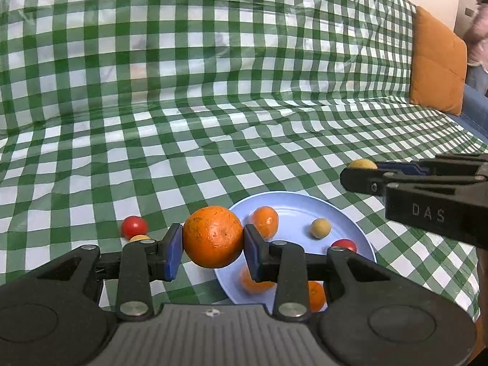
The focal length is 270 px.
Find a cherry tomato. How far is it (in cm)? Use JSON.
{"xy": [132, 226], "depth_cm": 30.1}
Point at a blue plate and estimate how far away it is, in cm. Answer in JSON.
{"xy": [297, 210], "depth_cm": 35.9}
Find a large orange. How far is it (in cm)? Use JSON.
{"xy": [213, 237], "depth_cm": 13.6}
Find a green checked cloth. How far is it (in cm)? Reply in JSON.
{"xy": [154, 73], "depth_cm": 52.9}
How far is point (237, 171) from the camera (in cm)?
42.8
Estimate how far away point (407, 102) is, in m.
0.887
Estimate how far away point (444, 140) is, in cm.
66.3
